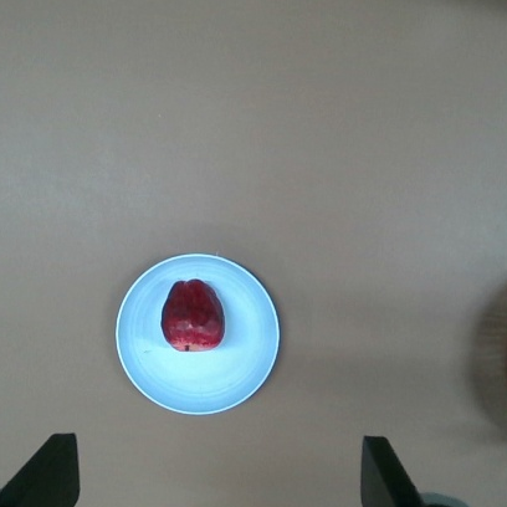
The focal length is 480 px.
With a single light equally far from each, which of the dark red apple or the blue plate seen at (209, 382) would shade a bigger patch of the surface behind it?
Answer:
the blue plate
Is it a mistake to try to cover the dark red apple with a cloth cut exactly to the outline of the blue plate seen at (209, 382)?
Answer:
no
